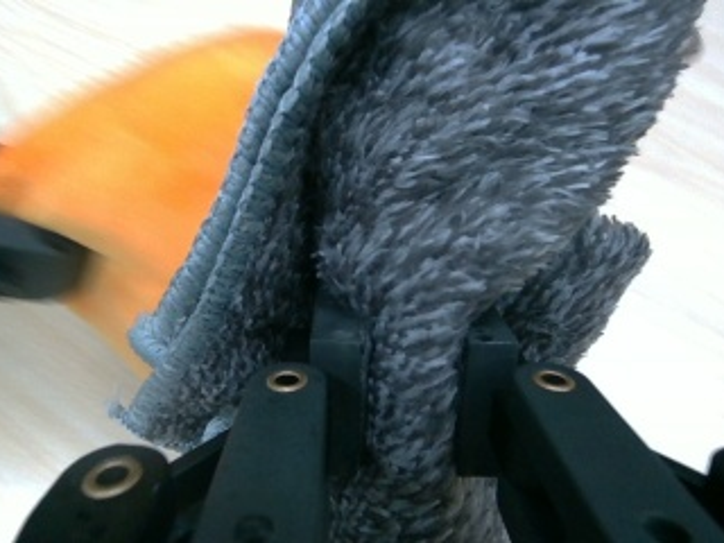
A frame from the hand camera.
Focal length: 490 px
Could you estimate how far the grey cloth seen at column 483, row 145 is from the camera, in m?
That's 0.068 m.

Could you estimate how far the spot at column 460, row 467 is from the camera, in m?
That's 0.078 m.

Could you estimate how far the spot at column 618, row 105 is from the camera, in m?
That's 0.064 m.

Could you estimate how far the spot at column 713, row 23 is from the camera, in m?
That's 0.308 m.

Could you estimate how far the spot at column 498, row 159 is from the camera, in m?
That's 0.068 m.

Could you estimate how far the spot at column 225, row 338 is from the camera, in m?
That's 0.081 m.

